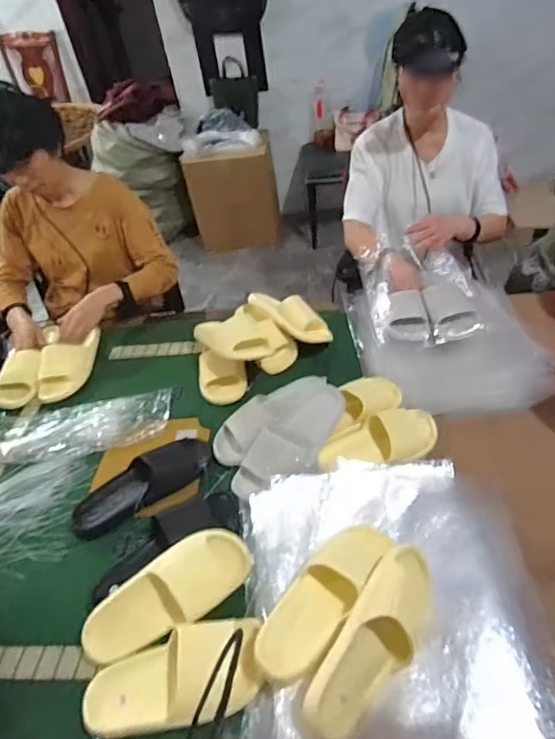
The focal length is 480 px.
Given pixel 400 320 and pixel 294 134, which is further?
pixel 294 134

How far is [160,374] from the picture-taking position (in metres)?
1.126

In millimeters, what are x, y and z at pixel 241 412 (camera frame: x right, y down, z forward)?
(-68, 80, 951)

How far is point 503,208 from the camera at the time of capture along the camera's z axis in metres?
1.188

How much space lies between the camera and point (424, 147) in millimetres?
1154

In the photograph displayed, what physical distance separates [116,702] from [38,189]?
3.438ft

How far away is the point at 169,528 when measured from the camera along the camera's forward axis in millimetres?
805

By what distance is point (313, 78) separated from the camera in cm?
204.9

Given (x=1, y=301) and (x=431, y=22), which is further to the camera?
(x=1, y=301)

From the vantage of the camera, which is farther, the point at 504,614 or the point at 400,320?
the point at 400,320

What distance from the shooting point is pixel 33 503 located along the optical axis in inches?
37.24

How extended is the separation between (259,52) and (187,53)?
317mm

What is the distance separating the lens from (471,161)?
1.150 metres

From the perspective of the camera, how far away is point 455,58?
101.2 centimetres

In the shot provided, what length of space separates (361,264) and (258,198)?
1.203 metres

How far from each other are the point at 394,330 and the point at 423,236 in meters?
0.288

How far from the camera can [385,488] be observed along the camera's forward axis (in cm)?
79.6

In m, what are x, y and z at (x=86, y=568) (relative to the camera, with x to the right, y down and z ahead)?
(-0.303, 0.315, 0.834)

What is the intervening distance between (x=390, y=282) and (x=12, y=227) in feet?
3.205

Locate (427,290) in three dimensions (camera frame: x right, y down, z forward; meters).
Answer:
(0.336, -0.177, 1.042)

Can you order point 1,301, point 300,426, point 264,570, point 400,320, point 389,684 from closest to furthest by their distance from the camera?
point 389,684, point 264,570, point 300,426, point 400,320, point 1,301

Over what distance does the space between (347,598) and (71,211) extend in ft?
3.558

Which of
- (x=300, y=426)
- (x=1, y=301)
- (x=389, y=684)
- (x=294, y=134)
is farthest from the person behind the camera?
(x=294, y=134)
